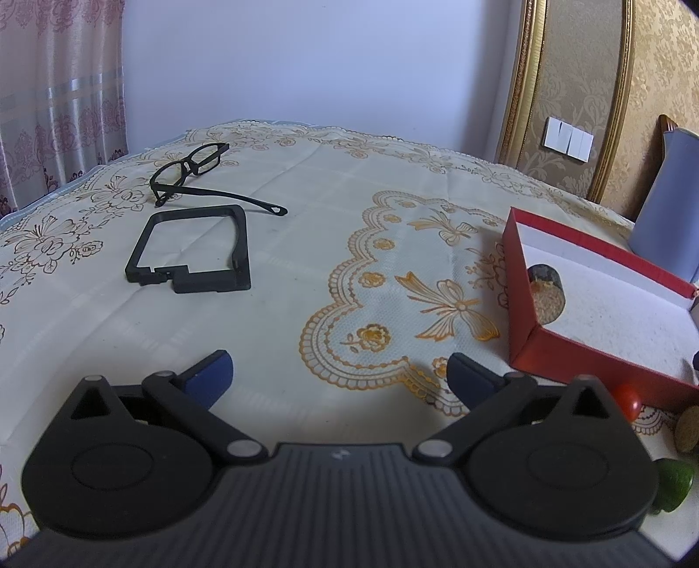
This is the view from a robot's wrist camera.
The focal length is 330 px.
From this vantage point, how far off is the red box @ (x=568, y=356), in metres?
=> 0.148 m
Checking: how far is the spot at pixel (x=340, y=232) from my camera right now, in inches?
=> 10.9 in
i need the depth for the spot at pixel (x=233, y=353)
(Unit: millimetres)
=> 162 mm
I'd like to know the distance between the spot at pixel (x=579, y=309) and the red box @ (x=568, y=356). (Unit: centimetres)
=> 10.4 cm
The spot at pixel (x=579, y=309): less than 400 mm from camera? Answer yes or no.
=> Yes
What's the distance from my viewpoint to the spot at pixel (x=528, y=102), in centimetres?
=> 66.5 cm
